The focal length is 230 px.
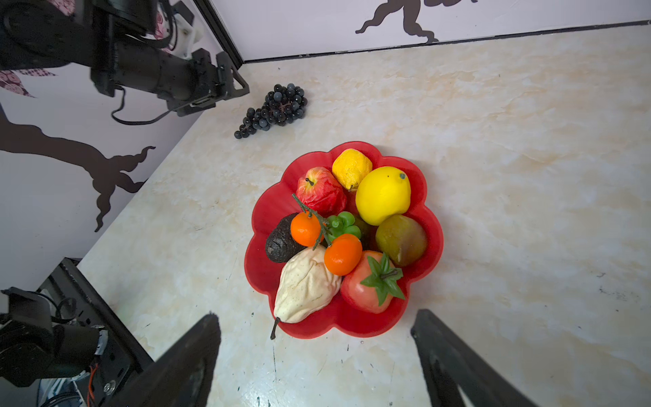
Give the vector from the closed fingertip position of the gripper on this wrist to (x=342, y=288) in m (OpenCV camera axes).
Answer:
(0.027, 0.044, 0.157)

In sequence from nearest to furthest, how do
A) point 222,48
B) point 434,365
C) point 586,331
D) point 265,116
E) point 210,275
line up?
point 434,365 < point 586,331 < point 210,275 < point 265,116 < point 222,48

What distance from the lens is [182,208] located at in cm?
49.8

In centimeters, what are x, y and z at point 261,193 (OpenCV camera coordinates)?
(-10.8, -0.5, 44.0)

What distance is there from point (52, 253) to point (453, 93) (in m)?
0.92

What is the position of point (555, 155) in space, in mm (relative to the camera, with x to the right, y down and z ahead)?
(309, -49, 294)

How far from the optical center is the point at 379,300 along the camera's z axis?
0.721 ft

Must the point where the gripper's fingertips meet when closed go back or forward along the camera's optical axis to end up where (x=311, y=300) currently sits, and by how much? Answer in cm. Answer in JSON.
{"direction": "forward", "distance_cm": 15.3}

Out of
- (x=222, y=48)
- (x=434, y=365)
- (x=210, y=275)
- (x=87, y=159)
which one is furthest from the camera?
(x=222, y=48)

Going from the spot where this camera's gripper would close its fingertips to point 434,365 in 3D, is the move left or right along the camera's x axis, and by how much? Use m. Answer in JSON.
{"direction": "right", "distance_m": 0.044}

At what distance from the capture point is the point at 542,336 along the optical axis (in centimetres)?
21.7

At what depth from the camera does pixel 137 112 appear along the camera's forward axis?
0.62 metres

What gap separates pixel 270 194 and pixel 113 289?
1.231 feet

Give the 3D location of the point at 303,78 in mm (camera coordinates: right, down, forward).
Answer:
(-36, -287, 600)

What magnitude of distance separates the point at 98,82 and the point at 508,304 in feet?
1.71

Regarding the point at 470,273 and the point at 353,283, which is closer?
the point at 353,283

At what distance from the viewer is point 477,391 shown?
6.3cm

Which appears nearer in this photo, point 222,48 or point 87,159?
point 87,159

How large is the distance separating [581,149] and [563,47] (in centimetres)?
20.6

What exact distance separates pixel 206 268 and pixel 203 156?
0.955ft

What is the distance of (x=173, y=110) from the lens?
1.244 feet

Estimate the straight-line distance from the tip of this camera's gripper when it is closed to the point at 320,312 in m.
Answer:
0.18

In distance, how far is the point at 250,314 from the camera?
1.071 ft

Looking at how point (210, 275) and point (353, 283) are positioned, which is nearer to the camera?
point (353, 283)

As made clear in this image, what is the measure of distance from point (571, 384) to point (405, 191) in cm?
20.6

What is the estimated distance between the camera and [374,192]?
0.27 meters

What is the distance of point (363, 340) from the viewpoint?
26.5 centimetres
